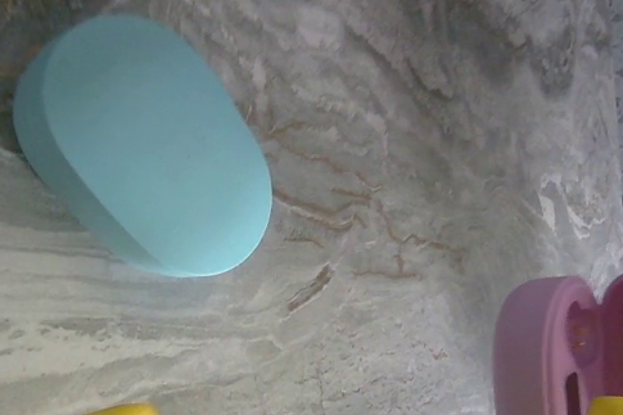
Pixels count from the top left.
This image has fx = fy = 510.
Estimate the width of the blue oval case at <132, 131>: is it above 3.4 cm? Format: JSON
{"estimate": true}

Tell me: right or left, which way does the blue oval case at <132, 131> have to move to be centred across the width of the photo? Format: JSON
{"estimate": "right"}

